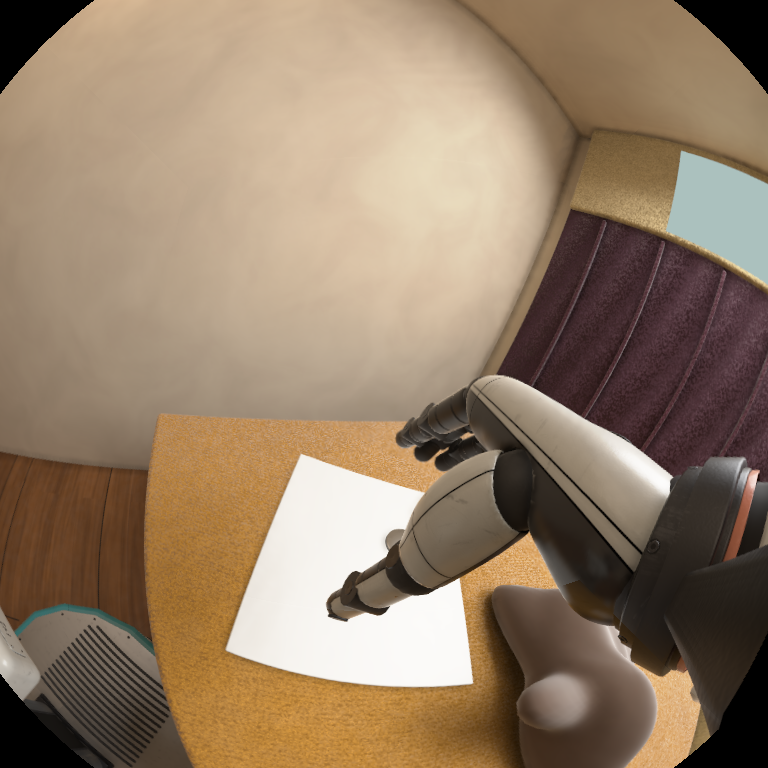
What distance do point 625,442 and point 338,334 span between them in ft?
3.895

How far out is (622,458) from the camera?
63 millimetres

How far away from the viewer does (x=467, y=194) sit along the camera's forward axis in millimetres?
1092

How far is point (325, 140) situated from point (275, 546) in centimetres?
115.1

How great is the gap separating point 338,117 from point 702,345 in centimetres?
171.3

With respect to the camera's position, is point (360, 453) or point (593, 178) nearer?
point (360, 453)

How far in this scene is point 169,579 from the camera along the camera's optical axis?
26.1 cm

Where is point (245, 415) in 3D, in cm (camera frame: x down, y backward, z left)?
(14.0, -118.7, 61.7)

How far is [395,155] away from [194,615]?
1370 mm

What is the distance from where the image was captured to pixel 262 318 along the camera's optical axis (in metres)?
1.007

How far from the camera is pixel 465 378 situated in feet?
5.881

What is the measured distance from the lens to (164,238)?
67.1cm

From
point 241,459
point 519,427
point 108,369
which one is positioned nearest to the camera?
point 519,427

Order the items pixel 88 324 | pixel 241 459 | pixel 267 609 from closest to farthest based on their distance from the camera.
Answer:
pixel 267 609 → pixel 241 459 → pixel 88 324

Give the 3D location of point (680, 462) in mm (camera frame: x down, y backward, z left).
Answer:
(341, -751, -1288)

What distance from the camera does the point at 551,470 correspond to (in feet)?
0.255

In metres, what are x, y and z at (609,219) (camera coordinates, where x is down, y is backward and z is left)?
(-0.875, -1.034, -1.199)

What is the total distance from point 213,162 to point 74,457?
1425mm

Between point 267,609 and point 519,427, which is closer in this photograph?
point 519,427

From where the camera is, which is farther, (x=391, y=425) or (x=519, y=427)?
(x=391, y=425)

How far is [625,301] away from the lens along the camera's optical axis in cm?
101.9

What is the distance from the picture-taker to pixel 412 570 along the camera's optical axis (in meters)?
0.107

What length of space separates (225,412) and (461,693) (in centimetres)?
124.4
